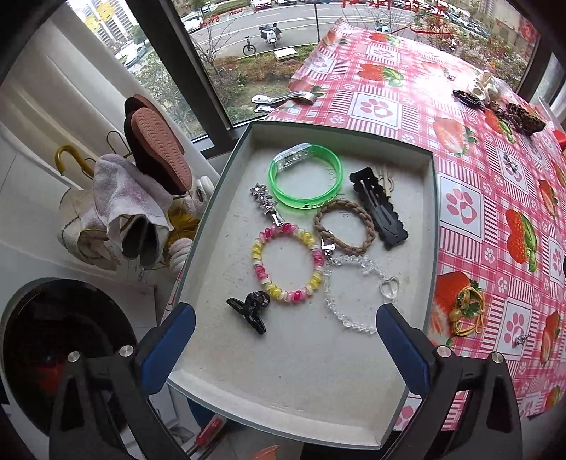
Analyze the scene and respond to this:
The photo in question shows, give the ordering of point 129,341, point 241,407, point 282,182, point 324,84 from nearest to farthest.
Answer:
point 241,407, point 282,182, point 324,84, point 129,341

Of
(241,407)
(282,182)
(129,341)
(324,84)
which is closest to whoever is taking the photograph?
(241,407)

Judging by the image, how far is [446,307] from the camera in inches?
6.63

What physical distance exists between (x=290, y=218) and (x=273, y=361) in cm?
13.8

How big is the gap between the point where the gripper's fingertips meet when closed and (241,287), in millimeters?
84

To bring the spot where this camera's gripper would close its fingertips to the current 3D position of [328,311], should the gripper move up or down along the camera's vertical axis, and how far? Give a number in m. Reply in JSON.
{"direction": "down", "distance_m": 0.026}

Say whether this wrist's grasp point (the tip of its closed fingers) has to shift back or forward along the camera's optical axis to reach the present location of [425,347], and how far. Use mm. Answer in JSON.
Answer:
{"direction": "back", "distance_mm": 64}

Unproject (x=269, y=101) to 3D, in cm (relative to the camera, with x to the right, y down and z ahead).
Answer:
(-2.7, -23.2, 30.8)

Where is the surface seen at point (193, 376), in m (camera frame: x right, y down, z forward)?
(-0.096, 0.140, 0.182)

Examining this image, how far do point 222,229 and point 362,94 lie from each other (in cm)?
28.9

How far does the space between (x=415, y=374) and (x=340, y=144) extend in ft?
0.743

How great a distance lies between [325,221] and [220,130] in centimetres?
69.0

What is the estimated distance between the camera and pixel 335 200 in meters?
0.206

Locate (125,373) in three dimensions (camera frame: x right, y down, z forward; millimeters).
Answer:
(-55, 45, 49)

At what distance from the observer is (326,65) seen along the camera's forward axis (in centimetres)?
30.9

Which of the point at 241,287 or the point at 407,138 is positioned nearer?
the point at 241,287

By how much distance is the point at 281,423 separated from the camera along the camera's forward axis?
144 mm

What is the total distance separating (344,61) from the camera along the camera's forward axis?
0.308 meters

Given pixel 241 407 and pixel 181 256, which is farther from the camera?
pixel 181 256

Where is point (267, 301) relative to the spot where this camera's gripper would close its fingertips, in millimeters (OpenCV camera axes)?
(-15, 18, 60)

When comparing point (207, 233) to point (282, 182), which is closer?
point (207, 233)

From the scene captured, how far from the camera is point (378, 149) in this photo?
20.9 cm

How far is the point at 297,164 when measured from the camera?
234mm

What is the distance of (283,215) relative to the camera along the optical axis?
217 mm

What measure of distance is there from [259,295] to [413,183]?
0.202 meters

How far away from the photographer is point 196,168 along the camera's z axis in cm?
66.2

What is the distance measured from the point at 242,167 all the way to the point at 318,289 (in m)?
0.160
